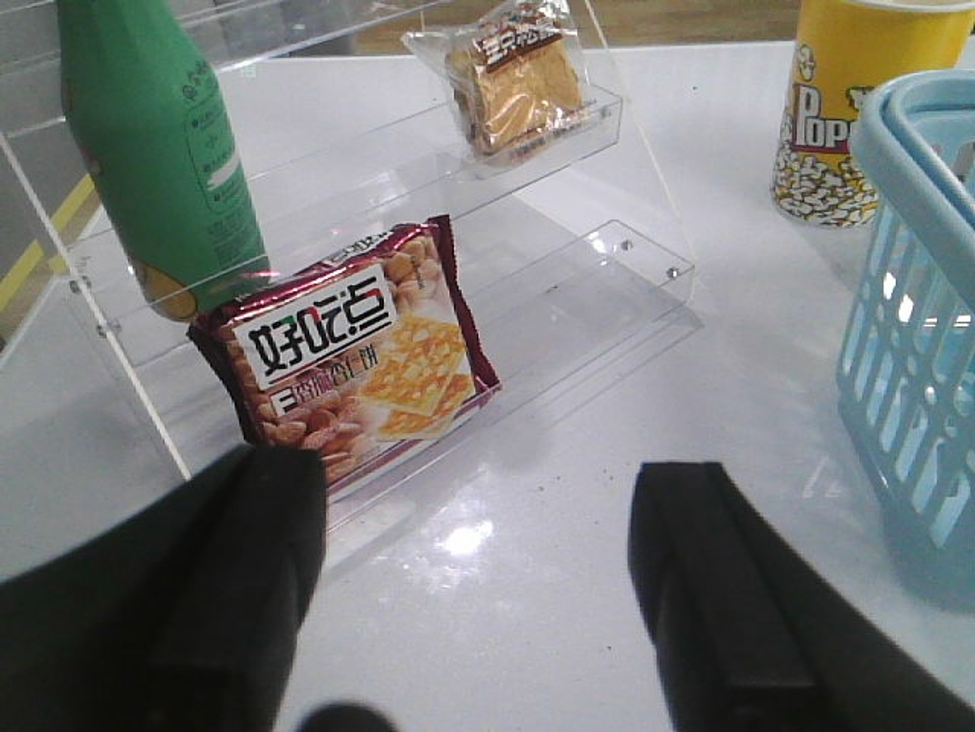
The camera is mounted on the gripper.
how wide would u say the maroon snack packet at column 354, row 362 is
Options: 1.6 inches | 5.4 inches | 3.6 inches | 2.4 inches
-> 5.4 inches
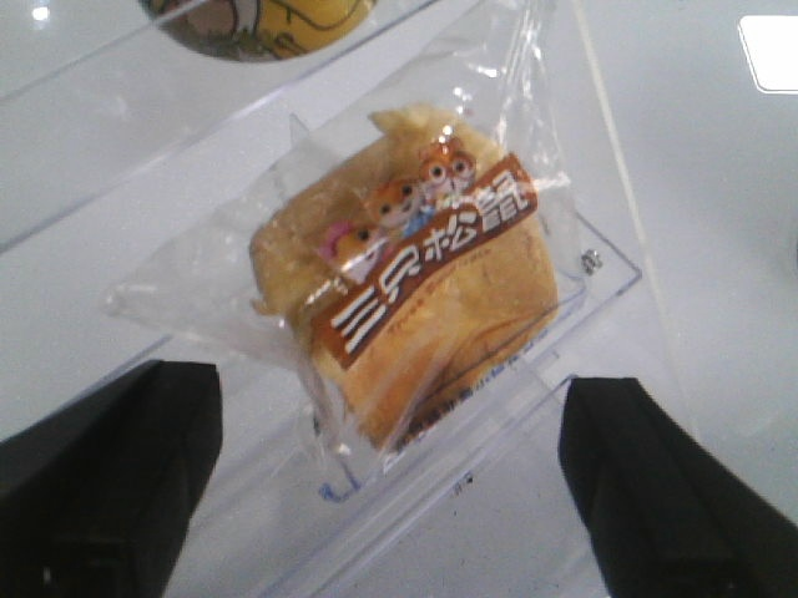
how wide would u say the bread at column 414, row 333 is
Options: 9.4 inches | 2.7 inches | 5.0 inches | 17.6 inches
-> 2.7 inches
